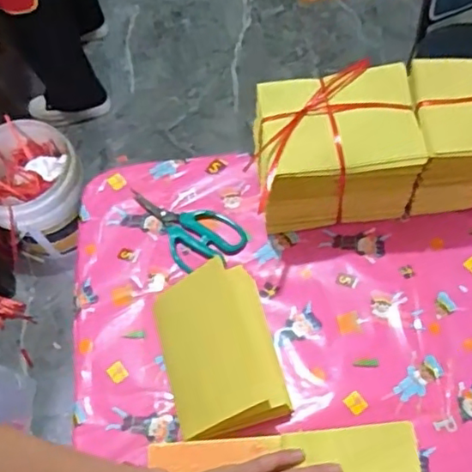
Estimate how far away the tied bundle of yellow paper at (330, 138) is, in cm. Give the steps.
Edges: (256, 164), (424, 140)
True span ~ 18.9 cm
Span in the image = sqrt((424 - 256)**2 + (164 - 140)**2) = 170 px
Focal length ~ 590 px
Distance from the camera = focal length * true span / span in the image = 590 * 18.9 / 170 = 65.6 cm
